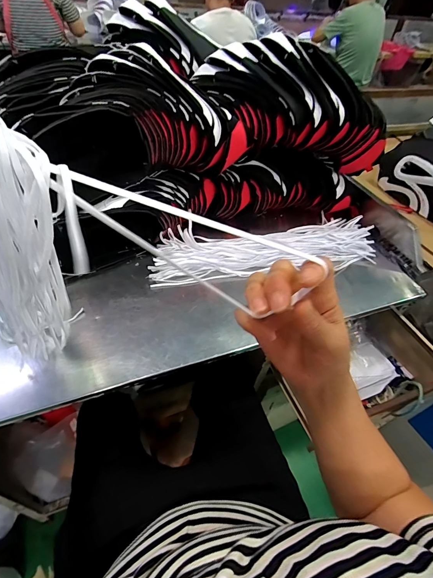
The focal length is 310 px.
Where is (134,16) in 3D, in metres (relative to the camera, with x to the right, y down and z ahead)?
(-0.178, -0.588, 0.646)

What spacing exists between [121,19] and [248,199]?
0.486 metres

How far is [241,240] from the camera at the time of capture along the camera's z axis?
0.709 m

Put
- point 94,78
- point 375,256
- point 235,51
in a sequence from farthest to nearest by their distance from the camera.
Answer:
point 375,256
point 235,51
point 94,78

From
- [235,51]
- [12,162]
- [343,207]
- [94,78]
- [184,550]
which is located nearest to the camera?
[12,162]

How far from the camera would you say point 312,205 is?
84.3 centimetres

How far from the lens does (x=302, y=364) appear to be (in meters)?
0.277

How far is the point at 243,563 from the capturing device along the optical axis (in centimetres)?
25.4

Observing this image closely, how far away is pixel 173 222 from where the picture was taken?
0.673 metres

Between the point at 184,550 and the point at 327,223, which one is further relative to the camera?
the point at 327,223

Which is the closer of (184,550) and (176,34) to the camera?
(184,550)

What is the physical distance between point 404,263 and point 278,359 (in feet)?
2.047

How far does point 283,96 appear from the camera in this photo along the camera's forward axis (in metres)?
0.618

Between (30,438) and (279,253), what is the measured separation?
2.638 feet

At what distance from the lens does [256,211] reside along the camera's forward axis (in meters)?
0.803

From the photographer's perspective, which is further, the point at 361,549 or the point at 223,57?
the point at 223,57

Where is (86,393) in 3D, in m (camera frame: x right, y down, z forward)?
(-0.208, 0.166, 0.479)

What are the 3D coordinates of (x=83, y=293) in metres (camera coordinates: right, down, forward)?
(-0.264, 0.008, 0.591)

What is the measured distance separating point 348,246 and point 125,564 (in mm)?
712

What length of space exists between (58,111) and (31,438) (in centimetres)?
79.5

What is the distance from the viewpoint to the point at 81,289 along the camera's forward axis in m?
0.599

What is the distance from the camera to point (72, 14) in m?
1.840
